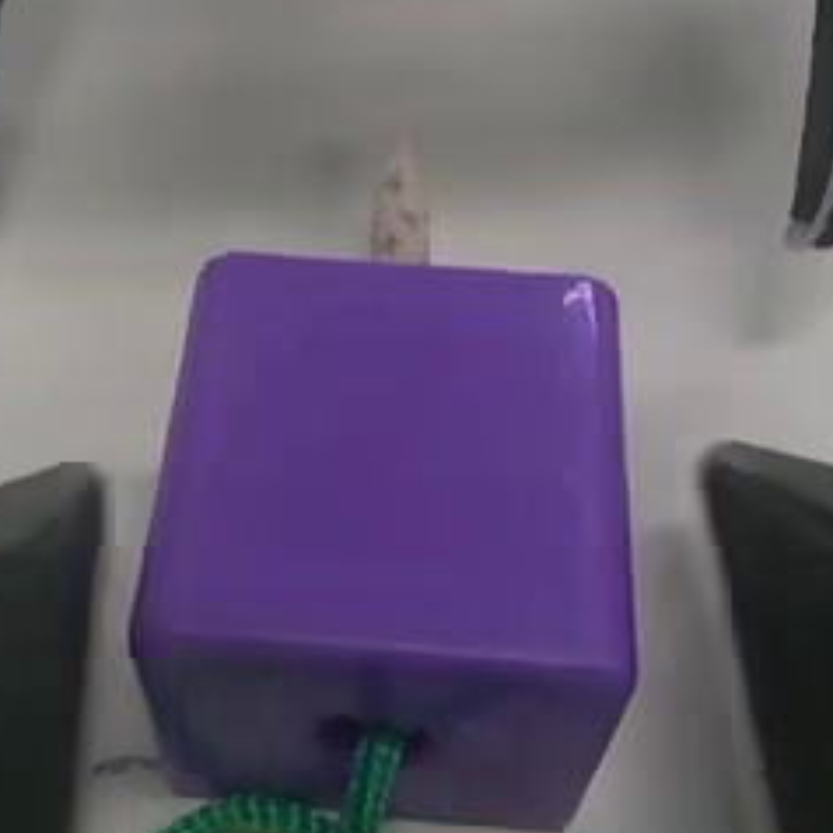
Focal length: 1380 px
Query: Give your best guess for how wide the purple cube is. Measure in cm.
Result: 3 centimetres
